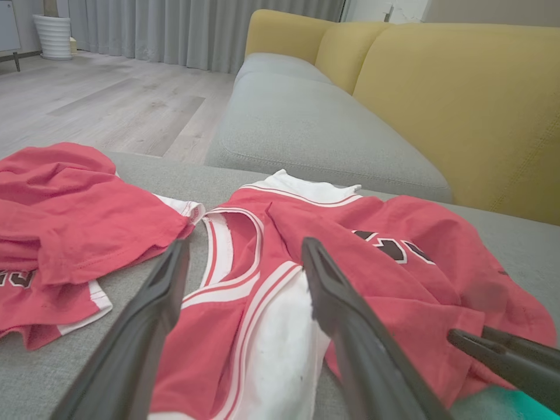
the spot at pixel (x=172, y=111) to the spot at pixel (x=390, y=272) straight line (centimeters): 190
the spot at pixel (x=390, y=272) range from camera (centimeters): 22
the spot at pixel (x=516, y=282)–the spot at pixel (x=399, y=137) distance (centimeters): 63
